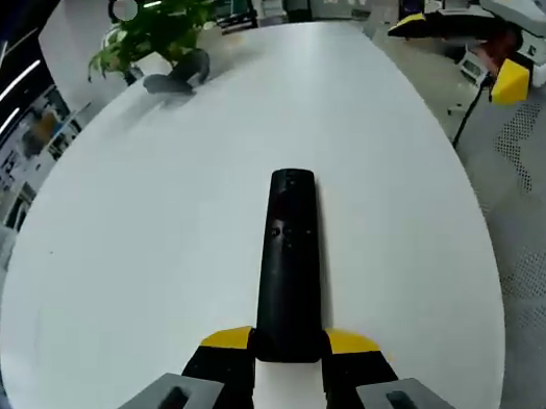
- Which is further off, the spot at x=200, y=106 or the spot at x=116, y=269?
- The spot at x=200, y=106.
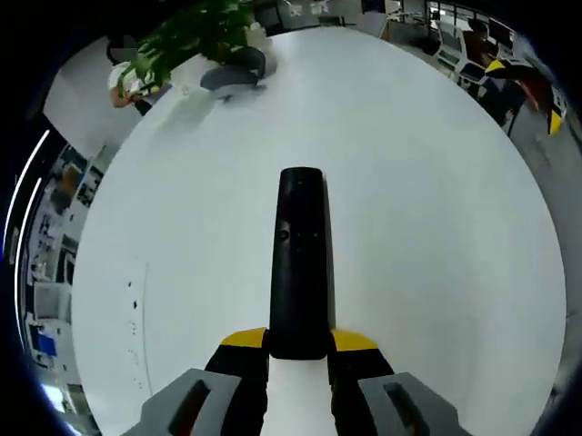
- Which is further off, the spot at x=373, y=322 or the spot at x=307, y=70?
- The spot at x=307, y=70.
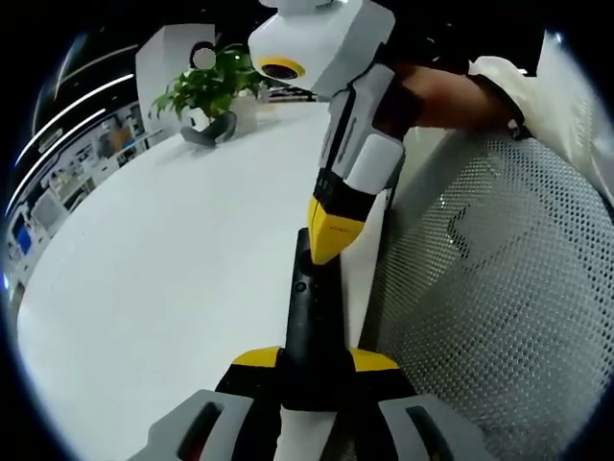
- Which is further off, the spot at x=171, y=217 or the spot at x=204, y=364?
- The spot at x=171, y=217.
